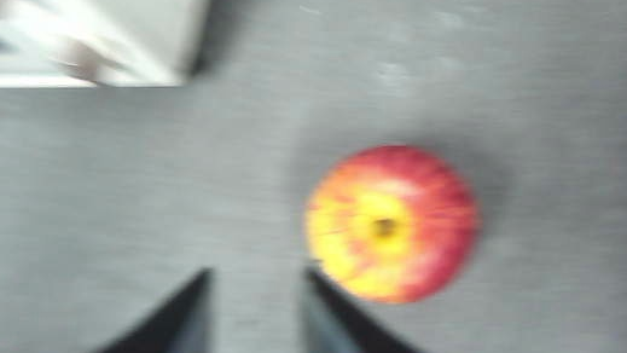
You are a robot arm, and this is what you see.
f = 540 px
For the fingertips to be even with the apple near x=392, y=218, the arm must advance 0.11 metres.
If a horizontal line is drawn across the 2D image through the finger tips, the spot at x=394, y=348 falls below it.
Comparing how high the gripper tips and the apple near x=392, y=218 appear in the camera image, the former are lower.
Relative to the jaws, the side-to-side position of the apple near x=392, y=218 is 0.06 metres to the right.
